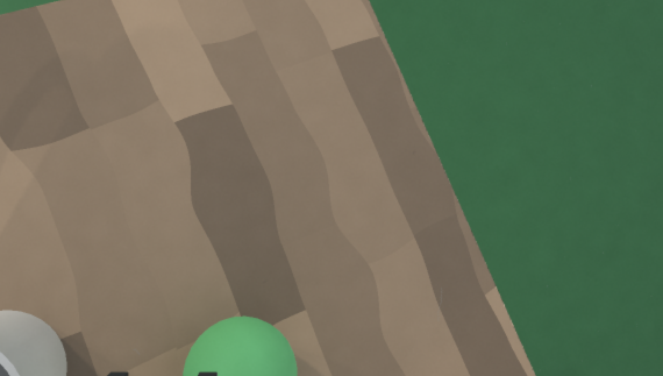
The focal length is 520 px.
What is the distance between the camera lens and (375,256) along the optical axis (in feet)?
1.263

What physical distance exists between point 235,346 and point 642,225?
1.421 m

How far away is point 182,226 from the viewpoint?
0.343m

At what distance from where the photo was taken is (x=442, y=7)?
130.7 centimetres

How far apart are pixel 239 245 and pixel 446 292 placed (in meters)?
0.160

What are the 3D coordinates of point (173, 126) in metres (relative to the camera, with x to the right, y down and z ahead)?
(-0.108, -0.042, 0.349)

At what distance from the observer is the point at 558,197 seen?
1339 millimetres

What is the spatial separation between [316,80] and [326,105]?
2.0 cm

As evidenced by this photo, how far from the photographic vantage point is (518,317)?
1.252 metres

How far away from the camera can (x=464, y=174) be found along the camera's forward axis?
1.260m

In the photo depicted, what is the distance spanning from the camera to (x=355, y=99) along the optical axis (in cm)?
39.7

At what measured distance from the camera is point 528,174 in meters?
1.320

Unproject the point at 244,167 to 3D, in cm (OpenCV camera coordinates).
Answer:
(-6.1, -1.5, 36.2)

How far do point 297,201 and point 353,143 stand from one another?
0.063 m
